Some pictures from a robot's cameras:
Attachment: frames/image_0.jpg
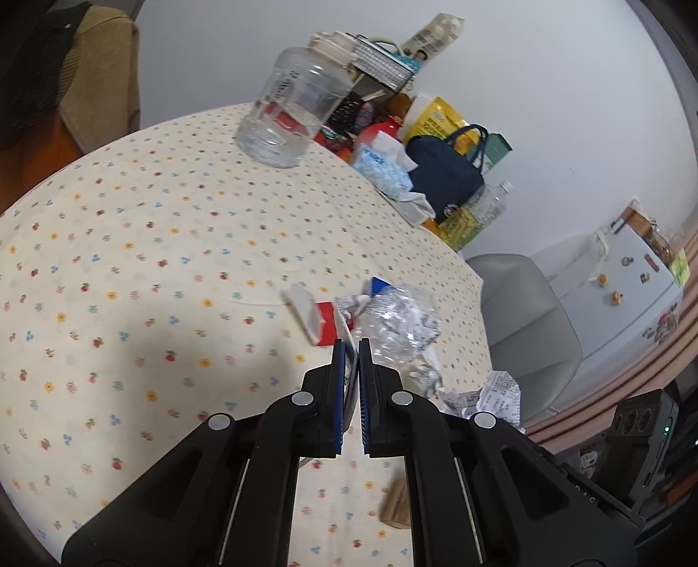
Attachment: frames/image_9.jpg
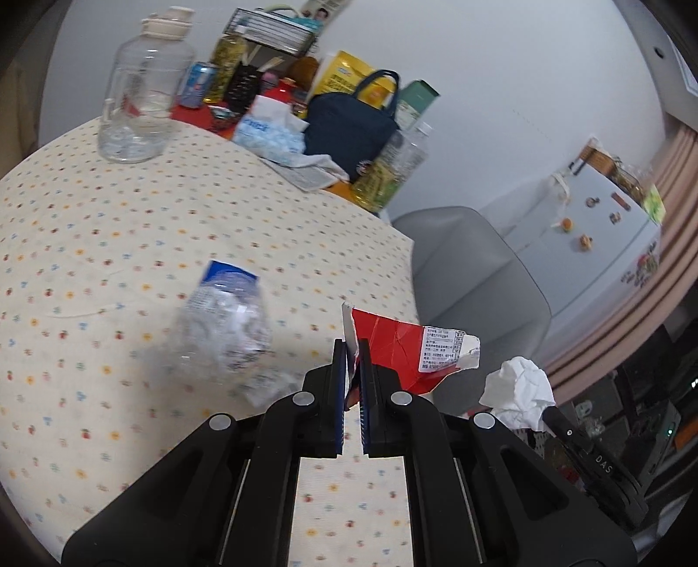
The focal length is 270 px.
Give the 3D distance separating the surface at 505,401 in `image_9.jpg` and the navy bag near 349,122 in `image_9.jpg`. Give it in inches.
22.8
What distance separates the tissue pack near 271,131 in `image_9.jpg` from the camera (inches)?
17.2
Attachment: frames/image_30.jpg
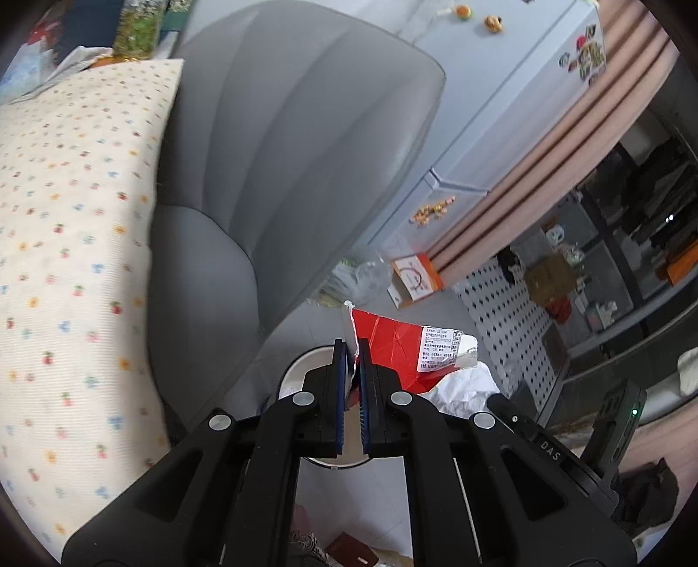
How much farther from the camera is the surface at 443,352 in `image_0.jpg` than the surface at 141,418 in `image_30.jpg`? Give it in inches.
10.2
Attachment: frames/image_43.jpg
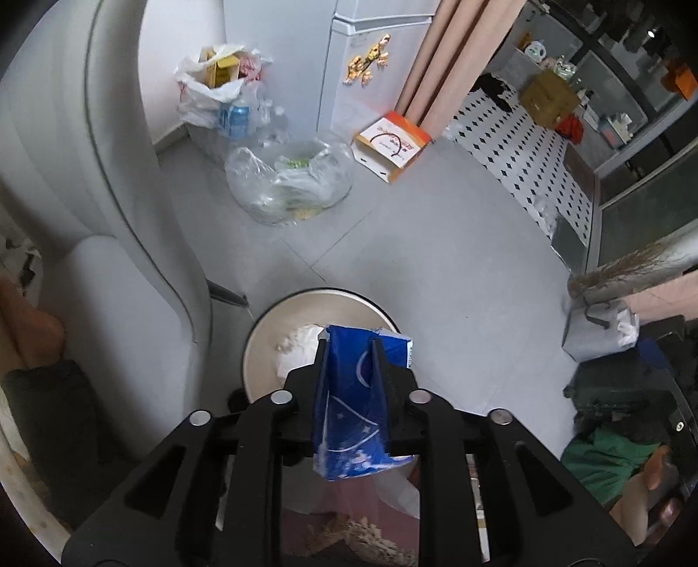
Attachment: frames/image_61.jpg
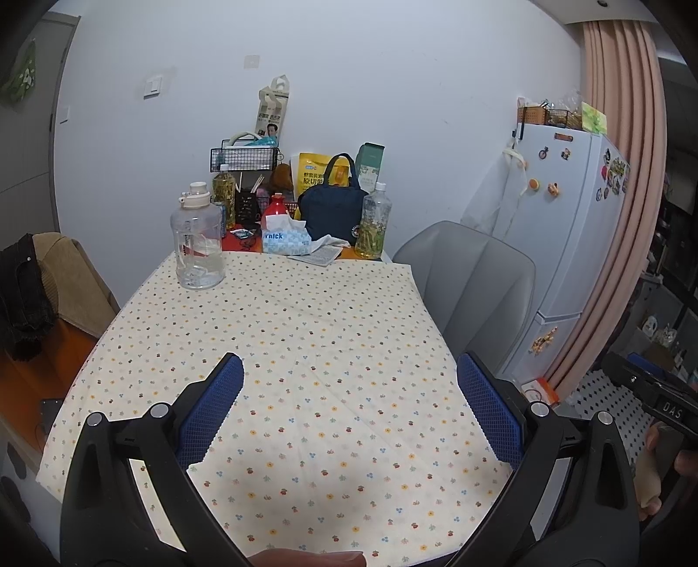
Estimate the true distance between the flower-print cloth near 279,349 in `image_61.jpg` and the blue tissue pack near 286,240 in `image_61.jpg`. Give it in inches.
15.0
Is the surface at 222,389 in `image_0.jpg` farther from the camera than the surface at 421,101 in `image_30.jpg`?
no
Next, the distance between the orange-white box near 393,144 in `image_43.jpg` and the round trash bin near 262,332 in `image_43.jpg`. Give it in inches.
32.2
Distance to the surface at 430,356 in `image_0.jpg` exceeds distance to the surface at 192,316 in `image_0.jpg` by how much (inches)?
5.4
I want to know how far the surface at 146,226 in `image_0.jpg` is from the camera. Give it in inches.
7.4
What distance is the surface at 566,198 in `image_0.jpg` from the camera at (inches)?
33.9
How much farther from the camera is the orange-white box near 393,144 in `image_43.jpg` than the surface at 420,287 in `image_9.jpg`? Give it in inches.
9.2
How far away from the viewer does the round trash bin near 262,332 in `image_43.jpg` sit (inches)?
14.9
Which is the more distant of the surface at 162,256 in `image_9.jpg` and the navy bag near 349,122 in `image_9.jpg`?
navy bag near 349,122 in `image_9.jpg`
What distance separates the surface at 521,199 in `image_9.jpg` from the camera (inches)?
39.0
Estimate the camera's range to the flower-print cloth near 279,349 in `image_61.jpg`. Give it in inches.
16.9
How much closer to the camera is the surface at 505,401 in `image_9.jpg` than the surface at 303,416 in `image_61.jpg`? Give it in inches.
5.2
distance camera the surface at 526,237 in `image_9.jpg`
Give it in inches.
38.9
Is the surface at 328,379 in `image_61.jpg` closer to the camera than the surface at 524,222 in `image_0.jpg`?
yes
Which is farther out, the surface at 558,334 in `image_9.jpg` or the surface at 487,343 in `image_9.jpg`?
surface at 558,334 in `image_9.jpg`
